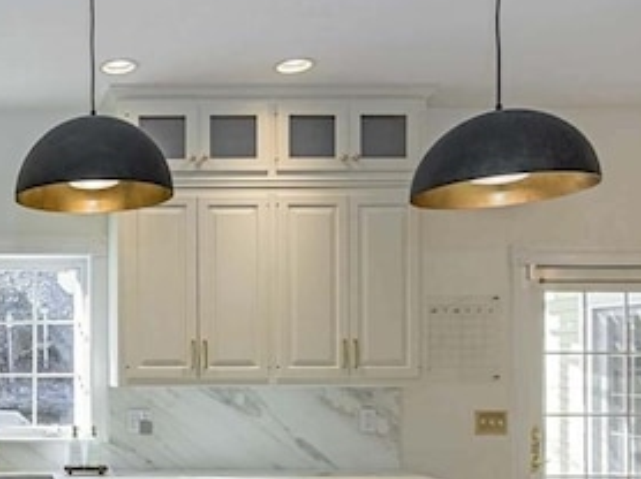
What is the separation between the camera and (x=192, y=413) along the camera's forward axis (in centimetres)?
451

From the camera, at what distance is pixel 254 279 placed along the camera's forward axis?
426cm

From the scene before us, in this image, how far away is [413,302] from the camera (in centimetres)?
438

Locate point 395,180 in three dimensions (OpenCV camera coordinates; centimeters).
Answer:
(32, -26, 443)

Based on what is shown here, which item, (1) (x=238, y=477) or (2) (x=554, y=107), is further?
(2) (x=554, y=107)

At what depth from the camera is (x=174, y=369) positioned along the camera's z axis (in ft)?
13.5

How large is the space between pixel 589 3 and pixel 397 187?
1.18 m

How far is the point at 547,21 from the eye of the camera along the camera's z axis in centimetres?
374

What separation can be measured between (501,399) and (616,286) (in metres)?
0.80

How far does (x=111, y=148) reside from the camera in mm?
2120

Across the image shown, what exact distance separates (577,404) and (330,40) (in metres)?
2.27

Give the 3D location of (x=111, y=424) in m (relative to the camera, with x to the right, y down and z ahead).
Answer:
(-1.00, 0.89, 4.43)

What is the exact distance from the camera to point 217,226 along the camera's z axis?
4247 millimetres

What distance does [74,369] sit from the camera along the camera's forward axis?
4.50 metres

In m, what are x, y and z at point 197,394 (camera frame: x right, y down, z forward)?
(-0.59, 0.75, 4.51)

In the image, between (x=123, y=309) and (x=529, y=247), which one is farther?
(x=529, y=247)

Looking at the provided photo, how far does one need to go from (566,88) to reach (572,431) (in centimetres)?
164

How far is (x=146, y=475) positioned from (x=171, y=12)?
2.11 meters

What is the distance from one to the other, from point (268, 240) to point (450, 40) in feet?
3.69

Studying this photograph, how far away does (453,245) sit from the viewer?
479 cm
